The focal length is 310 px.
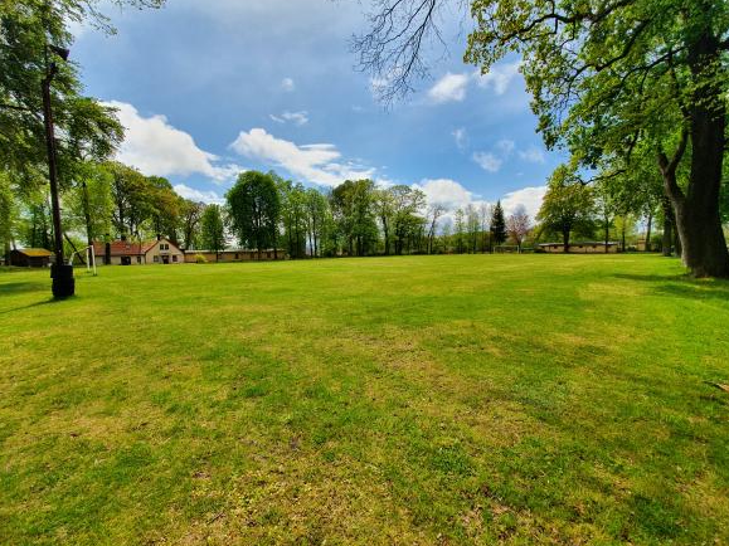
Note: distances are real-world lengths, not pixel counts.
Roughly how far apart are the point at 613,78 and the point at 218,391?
1526cm

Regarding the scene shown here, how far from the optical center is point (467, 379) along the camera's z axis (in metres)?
4.38

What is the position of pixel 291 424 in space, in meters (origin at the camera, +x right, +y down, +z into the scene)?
(-0.79, 1.64, 3.37)

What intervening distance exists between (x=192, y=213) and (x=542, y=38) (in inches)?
3021

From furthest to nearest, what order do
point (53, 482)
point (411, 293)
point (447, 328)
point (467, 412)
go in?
point (411, 293), point (447, 328), point (467, 412), point (53, 482)

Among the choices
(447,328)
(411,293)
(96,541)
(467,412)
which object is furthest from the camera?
(411,293)

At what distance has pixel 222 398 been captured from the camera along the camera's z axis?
3947mm

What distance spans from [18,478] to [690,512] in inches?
207

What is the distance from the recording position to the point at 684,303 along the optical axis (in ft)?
28.1

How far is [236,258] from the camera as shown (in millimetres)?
70408

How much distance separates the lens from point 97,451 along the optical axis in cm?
301

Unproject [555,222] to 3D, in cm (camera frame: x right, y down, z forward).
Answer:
(4348, -1150, 7109)

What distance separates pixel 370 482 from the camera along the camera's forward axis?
2548 millimetres

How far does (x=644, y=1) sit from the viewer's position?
7451mm

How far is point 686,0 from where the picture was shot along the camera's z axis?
7343 mm

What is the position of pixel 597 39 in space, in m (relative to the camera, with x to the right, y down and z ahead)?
(6.72, -6.73, 9.09)

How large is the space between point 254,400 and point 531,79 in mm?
13364

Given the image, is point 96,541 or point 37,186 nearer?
point 96,541

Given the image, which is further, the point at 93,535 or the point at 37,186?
the point at 37,186

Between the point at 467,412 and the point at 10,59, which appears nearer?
the point at 467,412

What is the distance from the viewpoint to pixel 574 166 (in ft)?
51.5

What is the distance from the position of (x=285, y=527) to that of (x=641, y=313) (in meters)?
9.40

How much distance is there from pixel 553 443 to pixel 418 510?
1.59m
